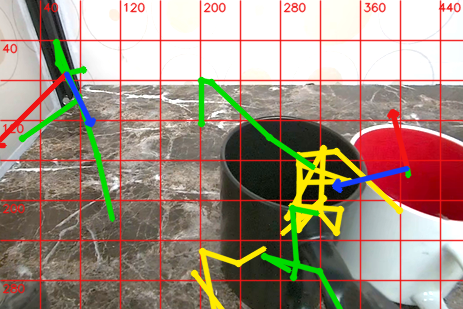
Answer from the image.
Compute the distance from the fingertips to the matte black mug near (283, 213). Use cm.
6.9 centimetres
